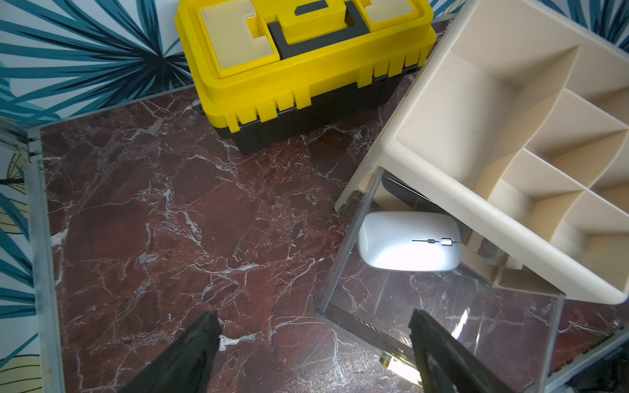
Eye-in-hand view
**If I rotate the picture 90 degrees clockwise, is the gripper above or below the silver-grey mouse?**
above

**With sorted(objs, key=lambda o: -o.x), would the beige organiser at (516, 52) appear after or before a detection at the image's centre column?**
before

